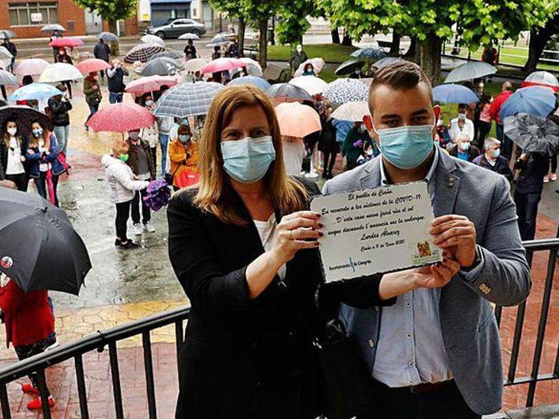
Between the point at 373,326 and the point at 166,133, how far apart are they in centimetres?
1159

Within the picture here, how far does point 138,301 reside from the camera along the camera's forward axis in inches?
324

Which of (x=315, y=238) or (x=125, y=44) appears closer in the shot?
(x=315, y=238)

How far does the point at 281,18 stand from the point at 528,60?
29.9ft

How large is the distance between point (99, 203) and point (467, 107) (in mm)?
8223

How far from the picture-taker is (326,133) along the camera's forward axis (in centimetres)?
1354

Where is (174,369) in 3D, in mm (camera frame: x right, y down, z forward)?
(-1013, 1547, 6574)

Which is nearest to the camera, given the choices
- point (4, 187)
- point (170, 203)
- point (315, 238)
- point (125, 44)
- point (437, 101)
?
point (315, 238)

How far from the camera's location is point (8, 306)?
5.61m

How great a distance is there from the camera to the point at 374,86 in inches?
96.3

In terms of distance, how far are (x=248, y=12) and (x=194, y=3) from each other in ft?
113

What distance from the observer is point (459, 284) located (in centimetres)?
239

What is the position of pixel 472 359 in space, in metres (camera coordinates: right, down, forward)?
(0.68, 0.53, 2.43)

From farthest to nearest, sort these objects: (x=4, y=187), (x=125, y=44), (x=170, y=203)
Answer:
1. (x=125, y=44)
2. (x=4, y=187)
3. (x=170, y=203)

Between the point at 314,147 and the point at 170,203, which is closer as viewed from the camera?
the point at 170,203

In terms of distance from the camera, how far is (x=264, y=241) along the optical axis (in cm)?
241

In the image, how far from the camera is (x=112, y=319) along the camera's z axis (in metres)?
7.74

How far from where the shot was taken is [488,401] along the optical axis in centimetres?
248

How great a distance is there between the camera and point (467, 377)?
2.44m

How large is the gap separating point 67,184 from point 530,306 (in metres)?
9.05

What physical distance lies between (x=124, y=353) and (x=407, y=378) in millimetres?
4882

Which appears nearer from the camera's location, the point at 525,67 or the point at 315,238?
the point at 315,238

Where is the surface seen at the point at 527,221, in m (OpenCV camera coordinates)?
(3.48, 0.17, 9.67)
